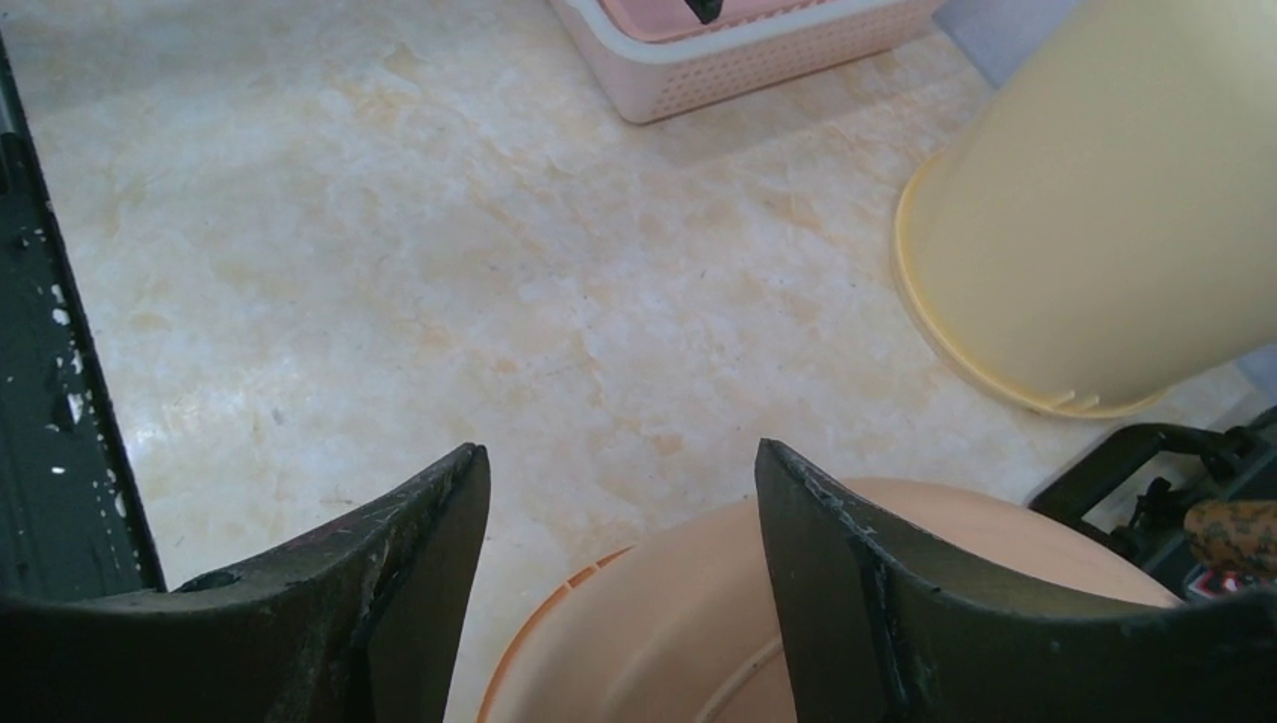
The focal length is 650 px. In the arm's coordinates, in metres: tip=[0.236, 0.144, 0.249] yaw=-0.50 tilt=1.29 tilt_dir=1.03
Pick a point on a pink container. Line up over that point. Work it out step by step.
Pink container: at (672, 64)
Going straight down, the gripper lands at: (559, 573)
Gap right in the picture ≈ 0.048 m
Gap up in the picture ≈ 0.291 m
Picture right, in the arm's axes = (cos(yaw), sin(yaw)) = (cos(-0.50), sin(-0.50)) = (0.878, -0.479)
Picture up, in the arm's axes = (-sin(yaw), cos(yaw)) = (0.479, 0.878)
Move = gap right · picture right + gap up · picture up = 0.048 · (0.878, -0.479) + 0.291 · (0.479, 0.878) = (0.182, 0.233) m
Goal = tip + move = (0.236, 0.144) + (0.182, 0.233) = (0.418, 0.377) m
Length of the move = √(0.182² + 0.233²) = 0.296 m
Lined up before the move (within 0.02 m)? 0.296 ≥ 0.02, so no
